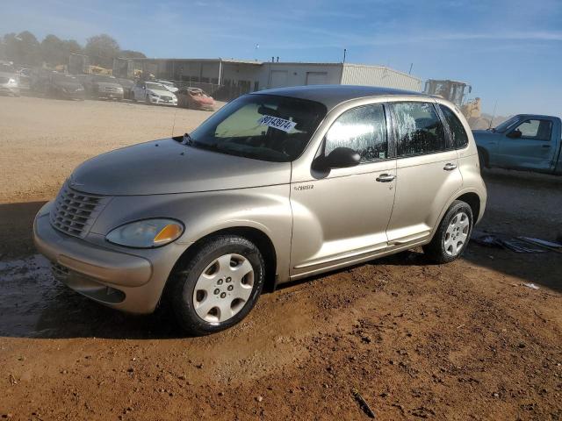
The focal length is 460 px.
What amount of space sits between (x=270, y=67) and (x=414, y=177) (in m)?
45.8

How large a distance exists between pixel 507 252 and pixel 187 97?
27.3 metres

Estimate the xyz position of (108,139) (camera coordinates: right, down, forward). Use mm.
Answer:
(-4504, -1868, 12023)

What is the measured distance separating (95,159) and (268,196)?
1.48m

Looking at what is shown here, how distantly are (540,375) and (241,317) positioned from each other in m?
2.14

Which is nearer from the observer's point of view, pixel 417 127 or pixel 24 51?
pixel 417 127

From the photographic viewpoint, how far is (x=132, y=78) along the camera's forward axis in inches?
2041

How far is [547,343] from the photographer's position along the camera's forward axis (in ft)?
12.0

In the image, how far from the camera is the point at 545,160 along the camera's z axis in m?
11.7

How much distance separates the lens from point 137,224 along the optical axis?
297 cm

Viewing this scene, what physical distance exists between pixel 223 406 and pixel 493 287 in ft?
10.8

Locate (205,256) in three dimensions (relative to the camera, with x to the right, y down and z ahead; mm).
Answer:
(-505, 307, 3064)

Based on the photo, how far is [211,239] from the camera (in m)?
3.13

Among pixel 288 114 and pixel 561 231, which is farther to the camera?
pixel 561 231

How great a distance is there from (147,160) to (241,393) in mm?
1841

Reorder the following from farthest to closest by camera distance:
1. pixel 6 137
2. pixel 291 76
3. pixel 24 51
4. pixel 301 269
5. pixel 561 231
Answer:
pixel 24 51
pixel 291 76
pixel 6 137
pixel 561 231
pixel 301 269

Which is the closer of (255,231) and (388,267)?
(255,231)

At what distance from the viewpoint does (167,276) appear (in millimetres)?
2969

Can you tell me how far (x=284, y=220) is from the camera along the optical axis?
3.45m

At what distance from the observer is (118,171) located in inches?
131

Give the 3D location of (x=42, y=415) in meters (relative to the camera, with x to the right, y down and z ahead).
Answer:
(-1.25, 1.08, 2.42)

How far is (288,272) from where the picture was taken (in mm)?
3646

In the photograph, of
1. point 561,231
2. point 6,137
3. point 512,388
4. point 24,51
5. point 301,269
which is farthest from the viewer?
point 24,51
